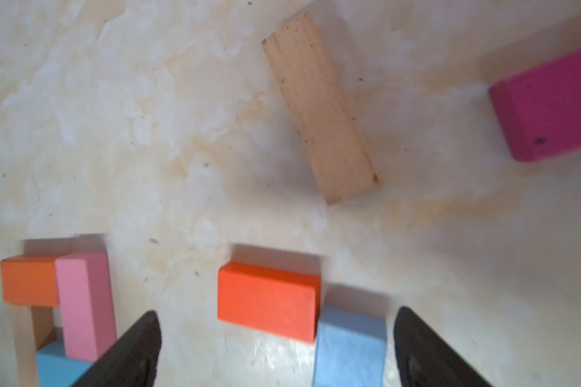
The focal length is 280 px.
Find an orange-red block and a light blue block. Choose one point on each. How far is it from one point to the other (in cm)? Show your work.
Orange-red block: pixel (270, 301), depth ≈ 13.0 cm
Light blue block: pixel (352, 335), depth ≈ 11.6 cm
Offset across the image ≈ 3.5 cm
Depth offset = 13.0 - 11.6 = 1.4 cm
Straight-line distance = √(offset across the image² + depth offset²) = √(3.5² + 1.4²) = 3.8 cm
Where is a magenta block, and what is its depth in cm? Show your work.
Pixel: (81, 270)
Opposite edges: (60, 310), (112, 304)
Apparent size = √((112 - 60)² + (310 - 304)²) = 52 px
Actual size ≈ 3.2 cm
Distance = focal length · actual size / apparent size = 280 · 3.2 / 52 = 17.2 cm
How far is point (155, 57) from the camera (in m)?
0.161
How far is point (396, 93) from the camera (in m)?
0.119
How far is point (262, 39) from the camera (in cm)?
13.9
